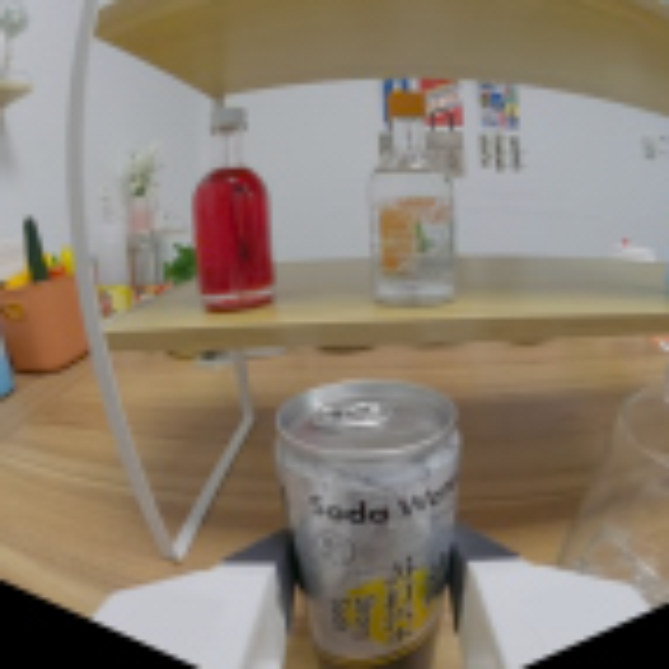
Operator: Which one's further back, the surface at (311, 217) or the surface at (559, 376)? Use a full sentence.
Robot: As for the surface at (311, 217) and the surface at (559, 376), the farther away is the surface at (311, 217).
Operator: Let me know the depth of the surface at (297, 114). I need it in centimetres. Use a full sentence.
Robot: The surface at (297, 114) is at a depth of 179.0 cm.
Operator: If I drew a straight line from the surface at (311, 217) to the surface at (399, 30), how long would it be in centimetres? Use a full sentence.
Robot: The real-world distance between the surface at (311, 217) and the surface at (399, 30) is approximately 179.5 cm.
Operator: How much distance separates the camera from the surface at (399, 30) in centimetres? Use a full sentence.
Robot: The surface at (399, 30) is at a depth of 19.6 cm.
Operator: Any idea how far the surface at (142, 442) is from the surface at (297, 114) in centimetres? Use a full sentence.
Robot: Between the surface at (142, 442) and the surface at (297, 114), the distance is 184.5 cm.
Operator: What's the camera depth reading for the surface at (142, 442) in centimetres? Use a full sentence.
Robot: As far as I can tell, the surface at (142, 442) is 37.2 cm from the camera.
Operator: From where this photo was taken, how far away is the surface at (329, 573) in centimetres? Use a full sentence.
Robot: The camera sees the surface at (329, 573) at a depth of 9.7 cm.
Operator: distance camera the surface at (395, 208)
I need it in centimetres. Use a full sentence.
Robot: The scene depth at the surface at (395, 208) is 16.5 cm.
